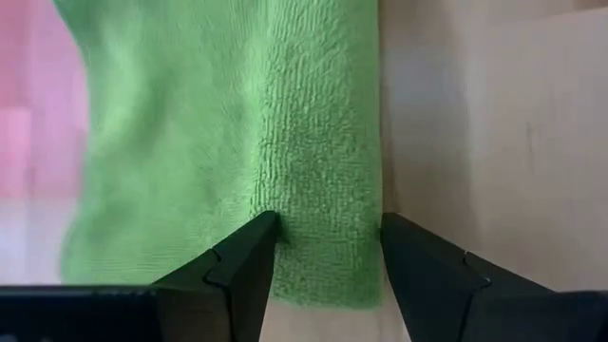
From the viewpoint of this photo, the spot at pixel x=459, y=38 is 11.1 cm away.
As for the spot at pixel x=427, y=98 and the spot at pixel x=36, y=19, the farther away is the spot at pixel x=36, y=19.
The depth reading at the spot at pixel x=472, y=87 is 10.9 cm.
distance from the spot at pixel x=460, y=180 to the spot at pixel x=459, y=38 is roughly 5.2 cm
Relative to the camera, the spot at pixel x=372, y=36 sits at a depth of 11.4 cm.
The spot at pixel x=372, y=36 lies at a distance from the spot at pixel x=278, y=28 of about 3.5 cm.
